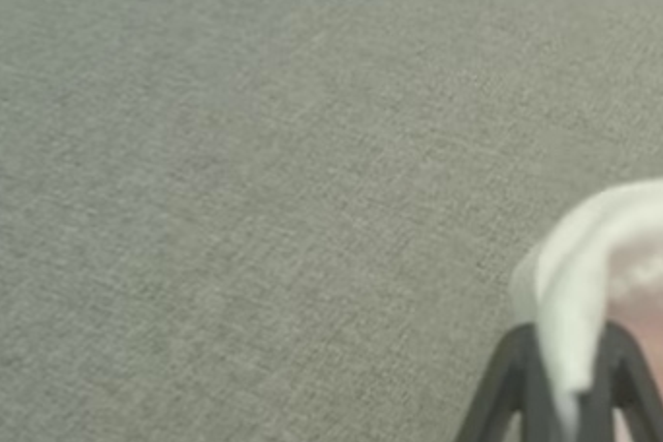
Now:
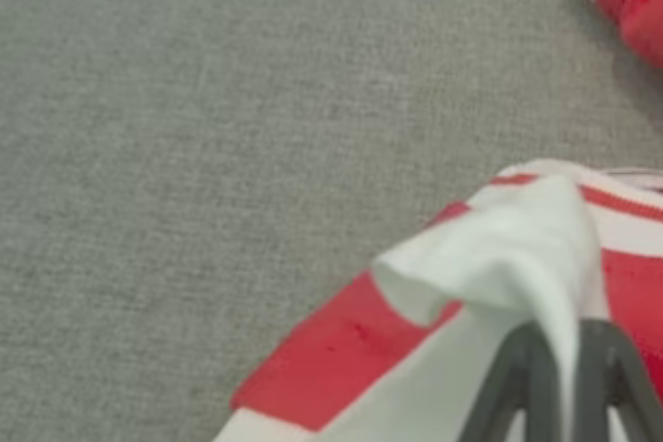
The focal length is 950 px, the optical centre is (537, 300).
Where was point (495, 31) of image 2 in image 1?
out of view
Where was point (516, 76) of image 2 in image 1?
out of view
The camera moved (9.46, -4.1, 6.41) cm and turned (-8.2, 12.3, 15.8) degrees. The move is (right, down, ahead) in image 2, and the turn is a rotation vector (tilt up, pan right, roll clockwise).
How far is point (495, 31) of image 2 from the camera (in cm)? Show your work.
Match in image 1: out of view, so can't triangulate
Depth ≈ 25.7 cm
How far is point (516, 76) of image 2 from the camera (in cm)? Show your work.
Match in image 1: out of view, so can't triangulate
Depth ≈ 24.3 cm
